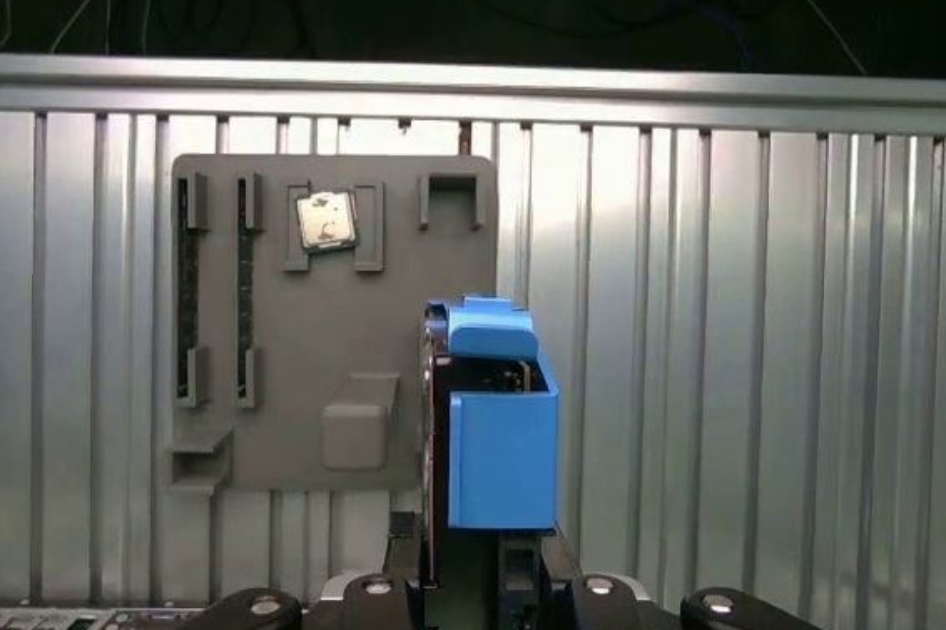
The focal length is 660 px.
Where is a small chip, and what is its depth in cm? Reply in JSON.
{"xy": [328, 214], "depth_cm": 41.2}
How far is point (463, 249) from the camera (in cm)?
42.9
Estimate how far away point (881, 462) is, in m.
0.444
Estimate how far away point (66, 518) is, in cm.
43.6
